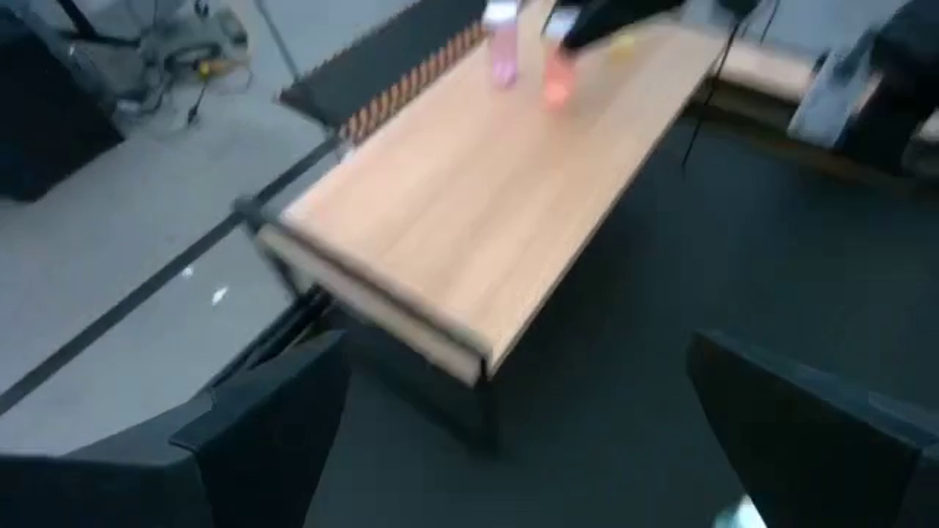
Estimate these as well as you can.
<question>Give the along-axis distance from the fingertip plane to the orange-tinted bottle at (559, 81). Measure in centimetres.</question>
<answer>Estimated 28.5 cm.</answer>
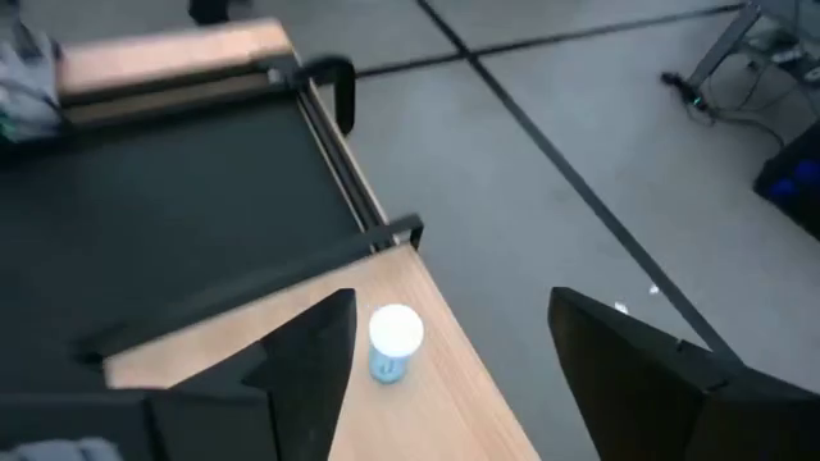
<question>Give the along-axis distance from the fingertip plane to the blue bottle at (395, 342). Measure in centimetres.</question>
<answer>Estimated 7.1 cm.</answer>
